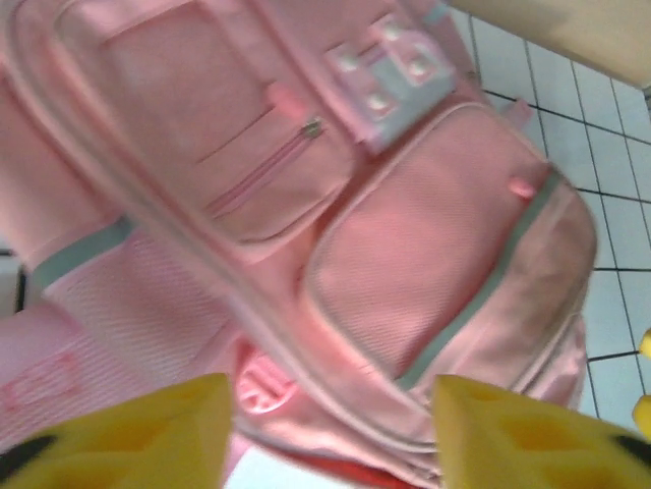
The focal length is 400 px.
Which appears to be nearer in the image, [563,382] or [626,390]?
[563,382]

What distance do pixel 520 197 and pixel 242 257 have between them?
207 mm

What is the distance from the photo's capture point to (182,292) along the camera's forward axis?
0.689 feet

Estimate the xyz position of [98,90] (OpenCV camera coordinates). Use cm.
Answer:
(-11.5, -7.9, 20.3)

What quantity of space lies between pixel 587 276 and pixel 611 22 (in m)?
0.439

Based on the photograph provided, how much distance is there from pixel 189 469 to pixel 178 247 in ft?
0.493

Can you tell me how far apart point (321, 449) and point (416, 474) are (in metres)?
0.061

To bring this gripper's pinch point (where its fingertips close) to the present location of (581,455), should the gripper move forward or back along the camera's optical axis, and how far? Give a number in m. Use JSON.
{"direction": "back", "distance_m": 0.035}

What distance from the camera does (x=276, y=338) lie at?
0.216 m

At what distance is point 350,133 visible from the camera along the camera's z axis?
0.875ft

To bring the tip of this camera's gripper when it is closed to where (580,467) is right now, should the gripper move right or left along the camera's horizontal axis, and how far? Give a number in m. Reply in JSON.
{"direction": "right", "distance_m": 0.036}

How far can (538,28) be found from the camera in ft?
1.691

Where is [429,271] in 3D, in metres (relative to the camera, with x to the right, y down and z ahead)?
(0.065, 0.015, 0.248)

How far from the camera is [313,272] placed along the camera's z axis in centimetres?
22.3

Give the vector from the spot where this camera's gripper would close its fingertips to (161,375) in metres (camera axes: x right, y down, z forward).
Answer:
(-0.081, 0.028, 0.101)

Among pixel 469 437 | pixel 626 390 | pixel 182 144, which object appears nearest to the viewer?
pixel 469 437

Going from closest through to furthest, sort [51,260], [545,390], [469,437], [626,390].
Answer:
[469,437], [51,260], [545,390], [626,390]

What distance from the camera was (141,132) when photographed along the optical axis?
8.14 inches

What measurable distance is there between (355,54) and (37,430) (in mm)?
293

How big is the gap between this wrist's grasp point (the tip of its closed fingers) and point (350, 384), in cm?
13.9

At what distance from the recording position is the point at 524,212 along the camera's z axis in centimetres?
28.4

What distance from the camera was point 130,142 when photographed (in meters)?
0.202

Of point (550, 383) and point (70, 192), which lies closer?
point (70, 192)

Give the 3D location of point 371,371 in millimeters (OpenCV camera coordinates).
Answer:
(26, 67, 218)

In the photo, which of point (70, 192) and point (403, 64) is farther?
point (403, 64)

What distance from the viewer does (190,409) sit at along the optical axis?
0.236 ft

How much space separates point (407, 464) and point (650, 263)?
504 millimetres
